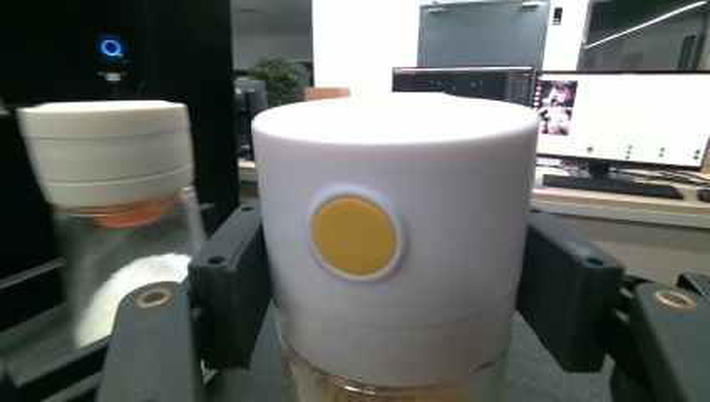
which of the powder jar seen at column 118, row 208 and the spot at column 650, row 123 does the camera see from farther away the spot at column 650, row 123
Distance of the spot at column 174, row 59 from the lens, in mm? 1314 millimetres
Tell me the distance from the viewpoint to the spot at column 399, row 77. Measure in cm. 170.3 centimetres
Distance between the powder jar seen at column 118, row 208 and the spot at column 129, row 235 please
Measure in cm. 1.4 centimetres
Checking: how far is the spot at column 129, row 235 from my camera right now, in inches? 6.9 inches
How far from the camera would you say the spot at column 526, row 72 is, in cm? 149.6 centimetres
